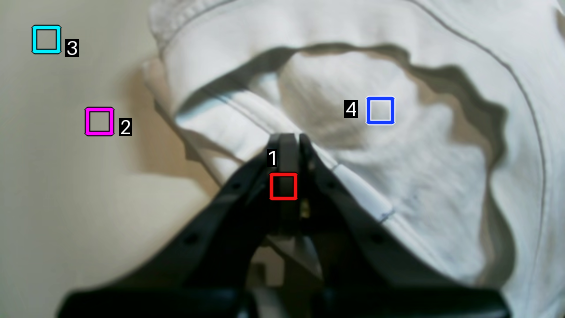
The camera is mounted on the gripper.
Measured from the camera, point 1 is 99 mm away.
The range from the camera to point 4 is 130 mm.
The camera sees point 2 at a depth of 120 mm.
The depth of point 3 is 119 mm.
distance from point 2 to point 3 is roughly 51 mm
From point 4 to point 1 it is 71 mm.
